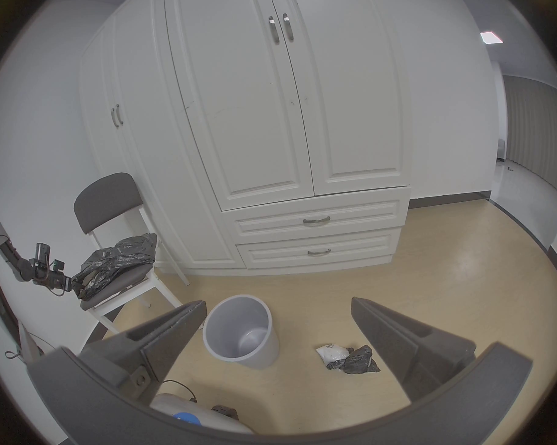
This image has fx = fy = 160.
Q1. I'd like the distance from the camera to the surface at (323, 99). In mm, please. No need to be exact.
A1. 412 mm

Q2. Camera distance of the surface at (378, 290)? In mm, please. No need to be exact.
A2. 643 mm

Q3. Let me know the depth of the surface at (336, 337). In mm, please. No need to be exact.
A3. 519 mm

Q4. Please report the distance between the lens and the surface at (350, 195). In mm, please. No need to be exact.
A4. 561 mm

Q5. distance camera the surface at (221, 105)
In mm, please. No need to be exact.
A5. 445 mm

Q6. The surface at (245, 164) is how far from the camera? In mm, please. No need to be exact.
A6. 555 mm

